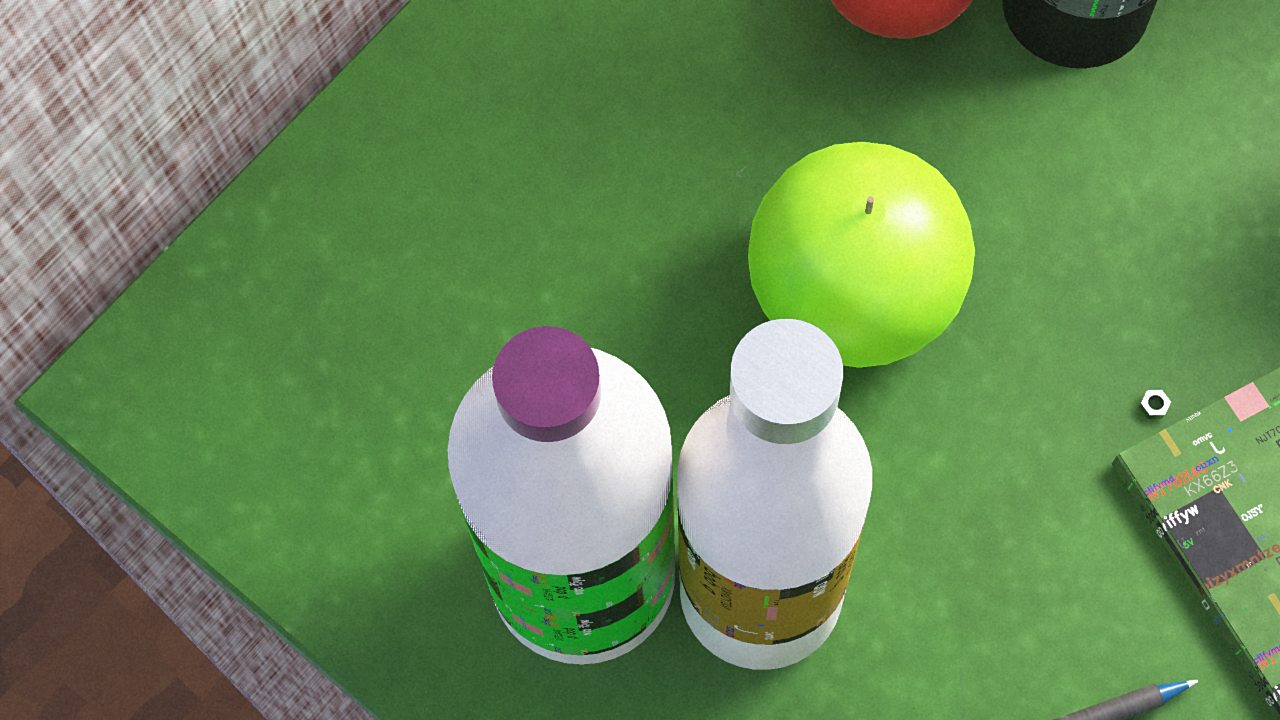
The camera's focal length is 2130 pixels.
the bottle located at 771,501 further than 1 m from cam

no

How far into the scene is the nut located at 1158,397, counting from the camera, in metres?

approx. 0.805 m

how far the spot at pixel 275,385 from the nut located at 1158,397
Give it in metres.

approx. 0.336 m

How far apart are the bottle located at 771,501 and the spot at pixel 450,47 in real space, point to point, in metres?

approx. 0.322 m

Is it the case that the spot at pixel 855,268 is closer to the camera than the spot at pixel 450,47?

yes

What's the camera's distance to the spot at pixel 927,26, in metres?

approx. 0.834 m

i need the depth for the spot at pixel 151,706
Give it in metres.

approx. 1.737 m

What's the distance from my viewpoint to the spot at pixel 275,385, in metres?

approx. 0.818 m

